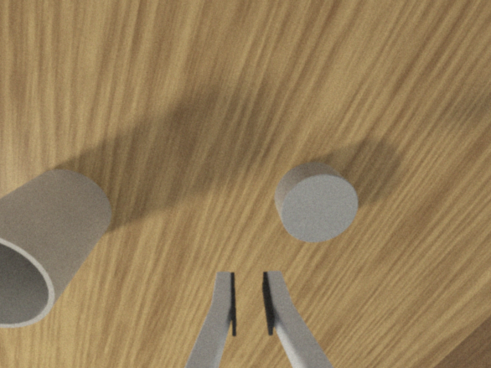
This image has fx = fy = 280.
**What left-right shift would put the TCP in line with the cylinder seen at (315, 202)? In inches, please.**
2.1 inches to the right

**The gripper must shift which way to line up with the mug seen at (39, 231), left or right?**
left

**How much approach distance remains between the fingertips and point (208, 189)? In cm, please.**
9.6 centimeters

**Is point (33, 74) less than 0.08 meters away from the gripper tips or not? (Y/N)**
N

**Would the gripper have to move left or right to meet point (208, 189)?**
left

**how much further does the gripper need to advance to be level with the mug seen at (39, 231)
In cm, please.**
2.2 centimeters

